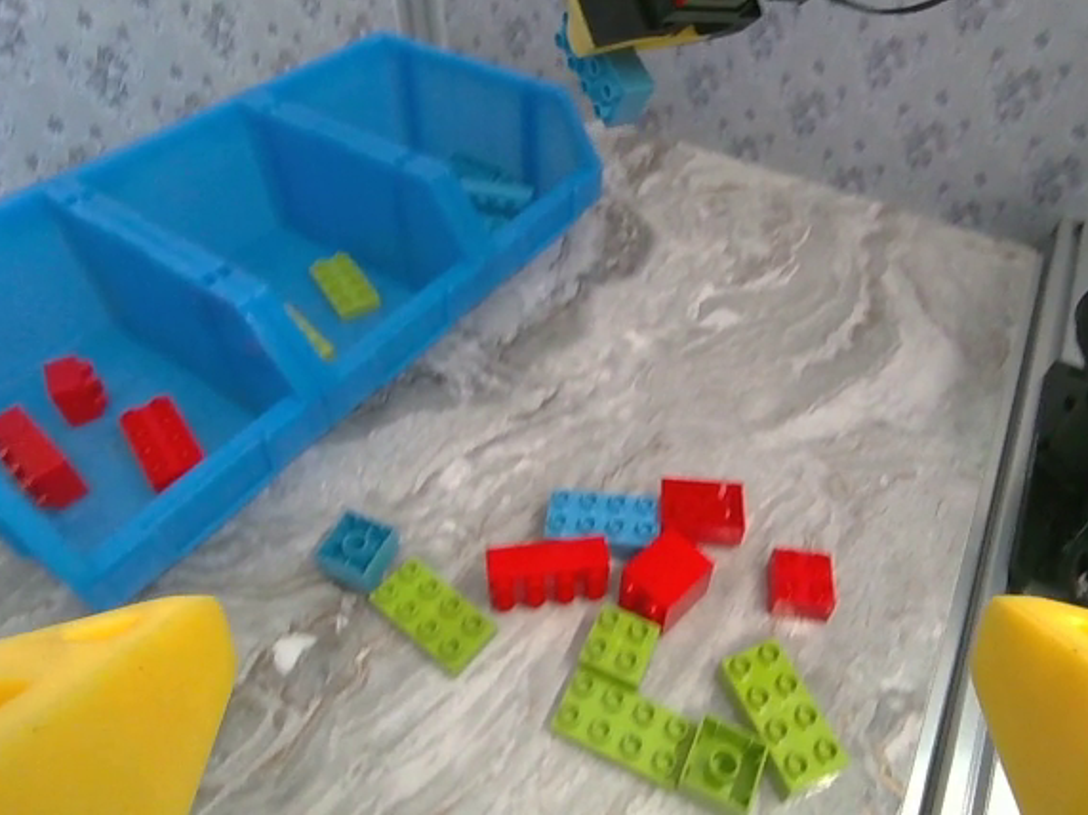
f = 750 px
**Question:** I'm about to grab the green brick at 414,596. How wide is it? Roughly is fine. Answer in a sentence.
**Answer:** From the image, the width of the green brick at 414,596 is estimated at 3 centimetres.

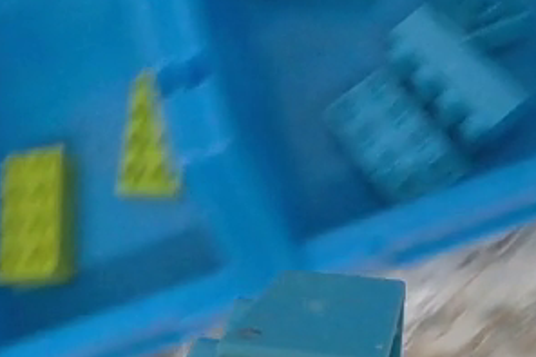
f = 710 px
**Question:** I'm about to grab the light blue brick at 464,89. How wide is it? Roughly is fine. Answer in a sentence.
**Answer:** From the image, the width of the light blue brick at 464,89 is estimated at 3 centimetres.

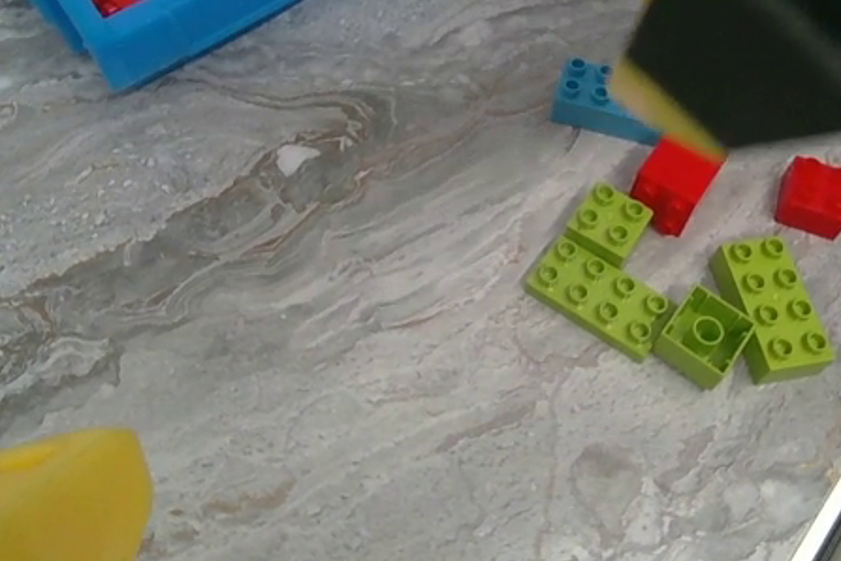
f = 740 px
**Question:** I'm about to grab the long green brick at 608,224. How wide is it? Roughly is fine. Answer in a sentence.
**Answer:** From the image, the width of the long green brick at 608,224 is estimated at 3 centimetres.

